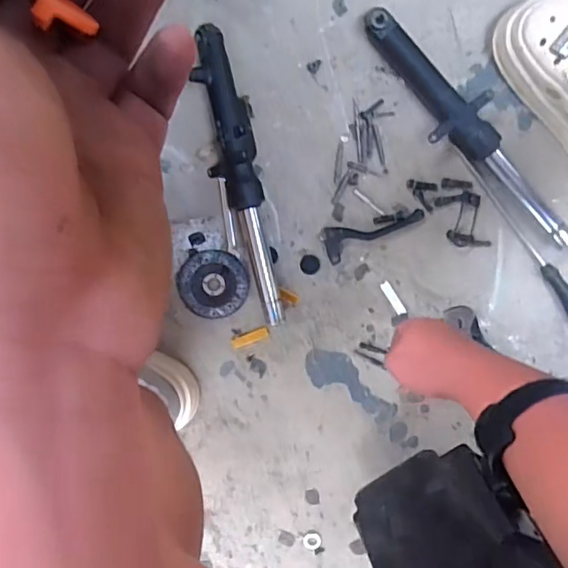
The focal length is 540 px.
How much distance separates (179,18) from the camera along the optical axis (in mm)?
647

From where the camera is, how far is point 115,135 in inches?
6.44

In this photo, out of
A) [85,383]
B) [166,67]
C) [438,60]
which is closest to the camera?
[85,383]

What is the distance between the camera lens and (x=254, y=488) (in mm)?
716

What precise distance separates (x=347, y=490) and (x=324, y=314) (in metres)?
0.235

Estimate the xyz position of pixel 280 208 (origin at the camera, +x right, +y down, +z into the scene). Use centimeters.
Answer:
(-0.4, -9.5, 68.0)

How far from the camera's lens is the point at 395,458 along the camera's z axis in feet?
2.301

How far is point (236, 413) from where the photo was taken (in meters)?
0.706

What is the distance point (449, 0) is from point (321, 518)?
0.674 metres

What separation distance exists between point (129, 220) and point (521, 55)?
2.028 ft

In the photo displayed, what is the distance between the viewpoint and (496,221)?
0.671m

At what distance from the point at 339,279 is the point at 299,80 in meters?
0.252

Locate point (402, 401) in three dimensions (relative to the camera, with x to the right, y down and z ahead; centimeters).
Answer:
(15.4, 15.3, 69.7)

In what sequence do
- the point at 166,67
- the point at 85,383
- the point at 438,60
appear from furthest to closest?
the point at 438,60 → the point at 166,67 → the point at 85,383

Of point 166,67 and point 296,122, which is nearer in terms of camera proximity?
point 166,67

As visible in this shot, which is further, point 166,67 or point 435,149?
point 435,149

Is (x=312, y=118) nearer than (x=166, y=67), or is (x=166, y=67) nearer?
(x=166, y=67)

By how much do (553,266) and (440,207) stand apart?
15.5cm

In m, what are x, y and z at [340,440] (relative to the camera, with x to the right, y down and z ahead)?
(0.073, 0.204, 0.704)

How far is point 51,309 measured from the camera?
11.2cm

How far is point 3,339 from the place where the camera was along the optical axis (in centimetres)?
10.6

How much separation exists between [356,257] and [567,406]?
38.5 centimetres

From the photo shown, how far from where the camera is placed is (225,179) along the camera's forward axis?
0.678 meters
